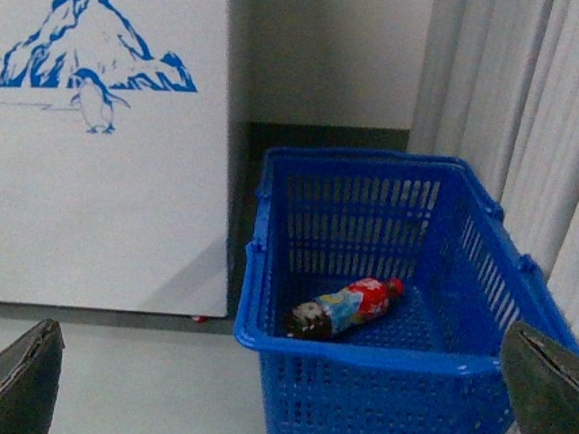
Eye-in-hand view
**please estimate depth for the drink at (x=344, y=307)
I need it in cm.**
84.0 cm.

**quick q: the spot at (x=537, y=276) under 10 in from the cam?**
Nope.

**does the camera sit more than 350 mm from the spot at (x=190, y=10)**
Yep.

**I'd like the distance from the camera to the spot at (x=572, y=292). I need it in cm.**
58.3 cm.

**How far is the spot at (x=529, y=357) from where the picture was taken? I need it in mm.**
97 mm.

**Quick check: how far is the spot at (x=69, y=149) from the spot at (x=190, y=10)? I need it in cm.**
24.0 cm.

